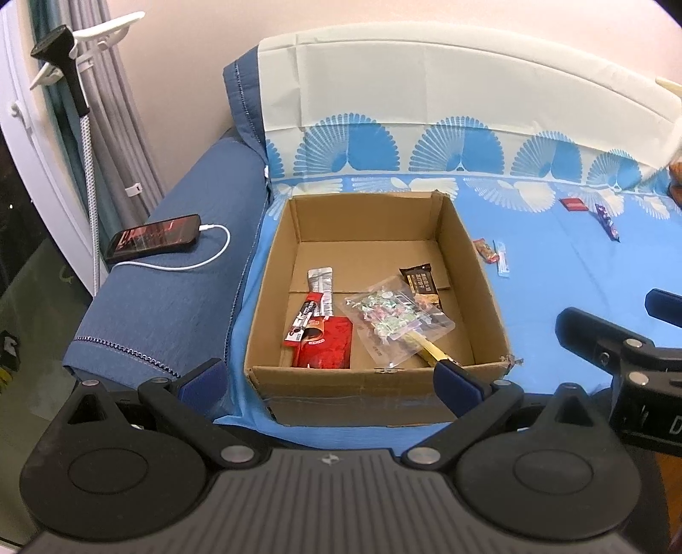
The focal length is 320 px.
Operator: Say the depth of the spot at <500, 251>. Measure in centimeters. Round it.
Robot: roughly 58 cm
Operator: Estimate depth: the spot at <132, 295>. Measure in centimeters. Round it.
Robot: roughly 36 cm
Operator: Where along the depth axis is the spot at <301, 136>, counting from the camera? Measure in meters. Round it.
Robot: roughly 0.73 m
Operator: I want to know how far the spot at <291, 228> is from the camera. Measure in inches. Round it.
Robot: roughly 22 in
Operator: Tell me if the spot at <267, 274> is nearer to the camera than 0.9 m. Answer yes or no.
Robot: yes
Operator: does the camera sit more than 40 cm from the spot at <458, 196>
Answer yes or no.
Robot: yes
